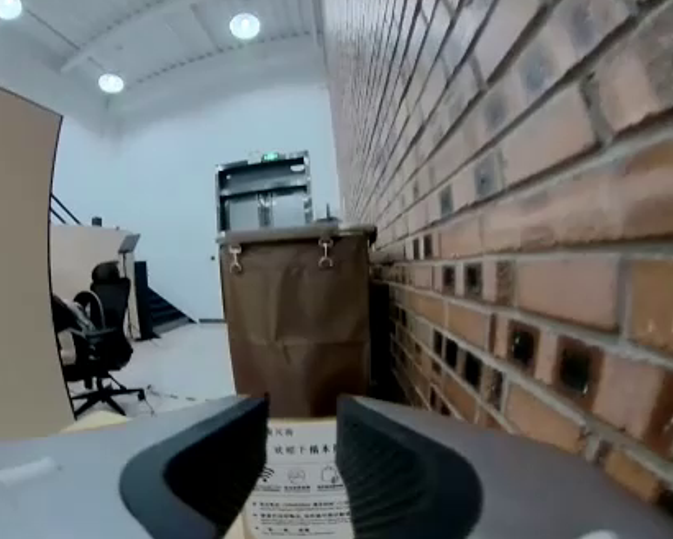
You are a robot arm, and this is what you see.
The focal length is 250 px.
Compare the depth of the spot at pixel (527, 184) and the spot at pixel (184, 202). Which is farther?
The spot at pixel (184, 202) is further away.
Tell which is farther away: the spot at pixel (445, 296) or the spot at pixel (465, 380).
My answer is the spot at pixel (445, 296).
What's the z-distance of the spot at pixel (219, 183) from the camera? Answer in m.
4.12 metres from the camera.
